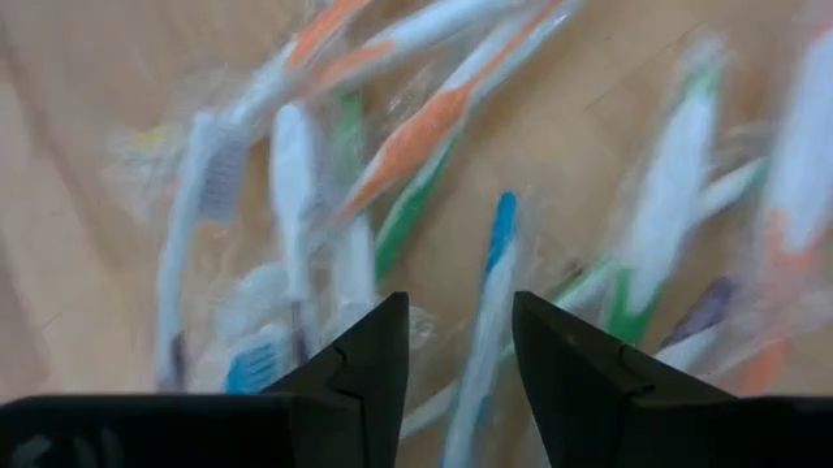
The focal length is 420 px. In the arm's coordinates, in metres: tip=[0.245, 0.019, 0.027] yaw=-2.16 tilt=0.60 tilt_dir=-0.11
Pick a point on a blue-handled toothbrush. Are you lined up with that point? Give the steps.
Blue-handled toothbrush: at (484, 312)
Spot straight below the gripper: (475, 306)
Offset right in the image ≈ 0.003 m
Offset up in the image ≈ -0.001 m
Image right, in the arm's axes = (cos(yaw), sin(yaw)) = (cos(-2.16), sin(-2.16)) = (-0.556, -0.831)
Image up, in the arm's axes = (-sin(yaw), cos(yaw)) = (0.831, -0.556)
Move = offset right × image right + offset up × image up = 0.003 × (-0.556, -0.831) + (-0.001) × (0.831, -0.556) = (-0.002, -0.002) m
Target = tip + move = (0.245, 0.019) + (-0.002, -0.002) = (0.243, 0.017) m
Length of the move = √((-0.002)² + (-0.002)²) = 0.003 m
Lined up (within 0.02 m)? 0.003 < 0.02, so yes
